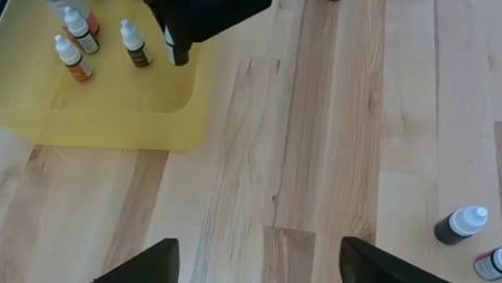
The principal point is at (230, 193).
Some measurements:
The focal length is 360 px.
### State the position of the dark food coloring bottle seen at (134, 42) relative to the fingertips of the gripper as x, y, z values in inches, with the camera axes being x right, y down, z forward.
(-3.8, -6.1, 8.4)

